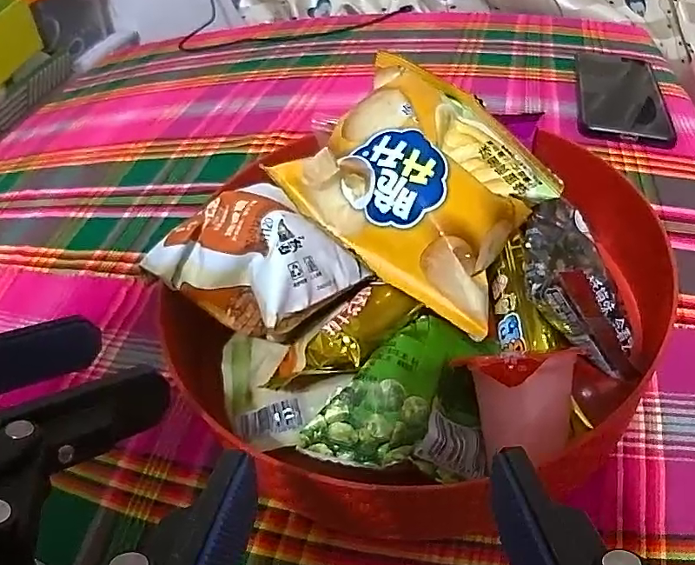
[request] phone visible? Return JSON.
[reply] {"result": true}
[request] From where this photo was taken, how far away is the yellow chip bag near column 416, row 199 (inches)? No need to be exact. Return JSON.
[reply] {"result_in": 7}
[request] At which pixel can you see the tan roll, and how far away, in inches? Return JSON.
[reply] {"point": null, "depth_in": null}
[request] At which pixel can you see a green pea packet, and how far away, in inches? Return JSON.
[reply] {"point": [380, 399], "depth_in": 7}
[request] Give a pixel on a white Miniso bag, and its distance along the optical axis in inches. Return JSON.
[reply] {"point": null, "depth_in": null}
